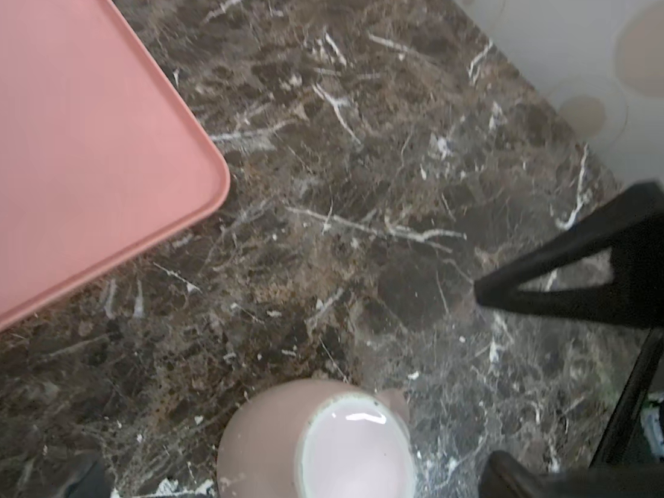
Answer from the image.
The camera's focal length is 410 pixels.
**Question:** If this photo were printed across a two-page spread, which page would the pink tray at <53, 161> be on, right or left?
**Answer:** left

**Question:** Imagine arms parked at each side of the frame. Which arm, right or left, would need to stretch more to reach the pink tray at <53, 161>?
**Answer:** right

